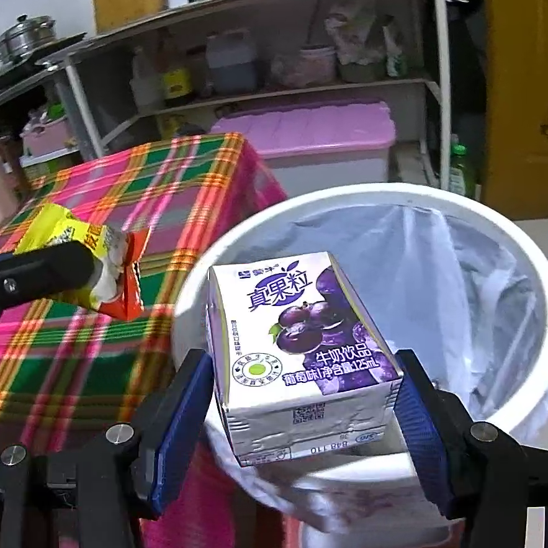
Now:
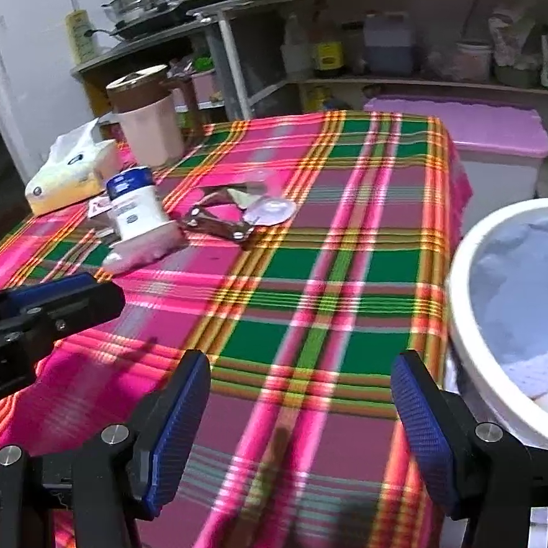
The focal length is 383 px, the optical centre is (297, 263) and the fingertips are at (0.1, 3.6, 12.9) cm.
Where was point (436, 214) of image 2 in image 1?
[194, 233]
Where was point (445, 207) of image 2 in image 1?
[209, 224]
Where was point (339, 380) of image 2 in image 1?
[79, 402]
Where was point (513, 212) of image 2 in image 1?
[272, 214]
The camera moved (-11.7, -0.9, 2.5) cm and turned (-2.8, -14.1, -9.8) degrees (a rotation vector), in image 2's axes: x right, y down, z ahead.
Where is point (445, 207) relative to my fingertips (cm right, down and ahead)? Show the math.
In image 1: (209, 224)
Lens distortion: too large to triangulate
Estimated depth: about 31.7 cm
Right of the camera: about 13.0 cm
Down from the camera: about -4.9 cm
From the fingertips = (right, down, depth) - fingertips = (13.0, -4.9, 31.7) - (0.1, 3.6, 12.9) = (12.9, -8.5, 18.8) cm
Is that point where the fingertips would close? no
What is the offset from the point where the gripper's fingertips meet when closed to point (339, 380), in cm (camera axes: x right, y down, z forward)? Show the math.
In image 1: (79, 402)
Lens distortion: too large to triangulate
Estimated depth: about 20.4 cm
Right of the camera: about 2.3 cm
Down from the camera: about 6.4 cm
From the fingertips = (right, down, depth) - fingertips = (2.3, 6.4, 20.4) - (0.1, 3.6, 12.9) = (2.2, 2.8, 7.5) cm
Is that point where the fingertips would close? no
